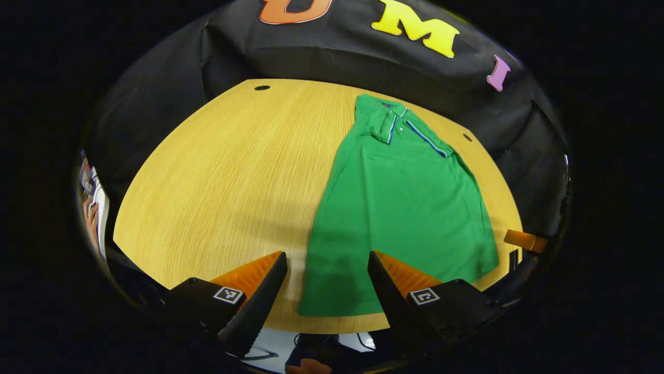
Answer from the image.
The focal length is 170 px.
Seen from the camera, the table seen at x=223, y=176 lies at a depth of 0.203 m.
Seen from the camera, the green shirt seen at x=399, y=208 lies at a depth of 0.214 m.
Seen from the camera, the point at x=257, y=248 lies at a depth of 0.158 m.
Seen from the camera, the point at x=277, y=97 lies at a depth of 0.369 m.
Seen from the camera, the point at x=371, y=82 lies at a depth of 0.504 m.
Seen from the camera, the point at x=405, y=246 lies at a depth of 0.182 m.
